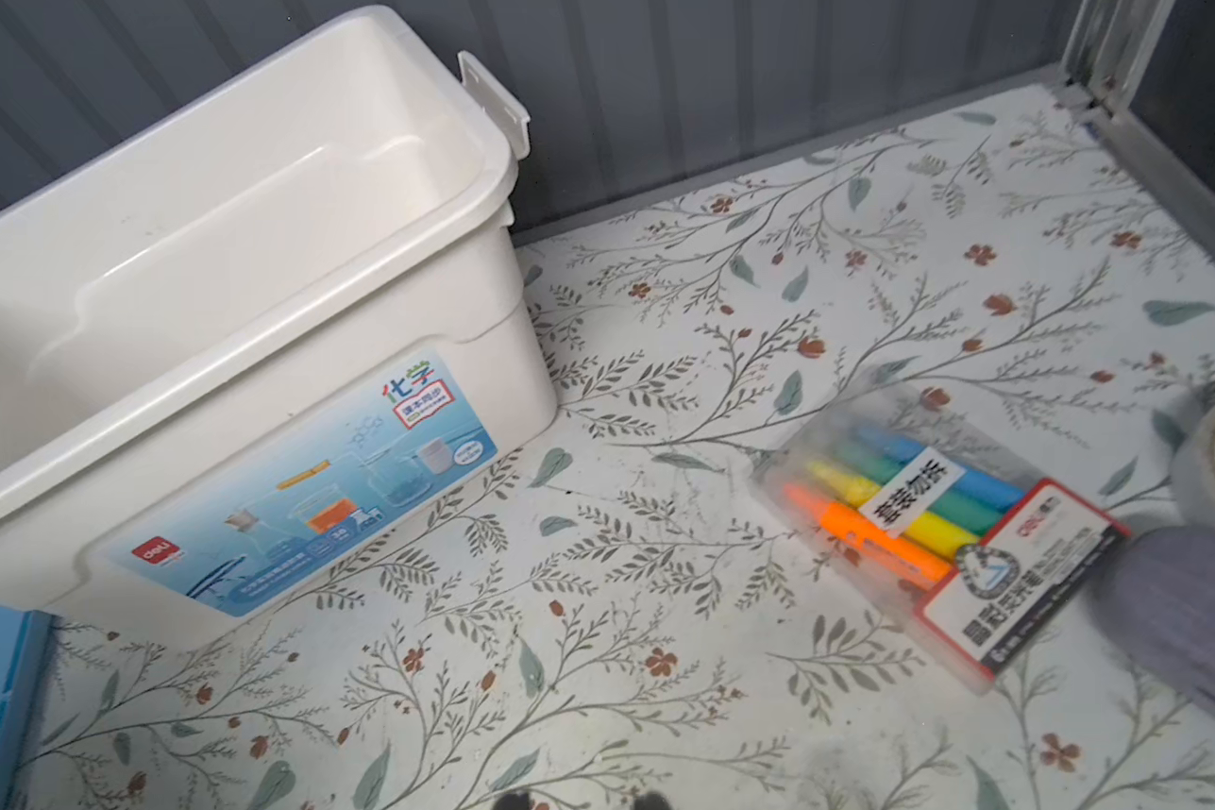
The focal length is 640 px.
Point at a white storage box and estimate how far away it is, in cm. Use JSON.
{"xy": [217, 356], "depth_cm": 24.7}
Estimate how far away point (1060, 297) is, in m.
0.361
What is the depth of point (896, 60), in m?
0.475
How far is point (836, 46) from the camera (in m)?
0.462
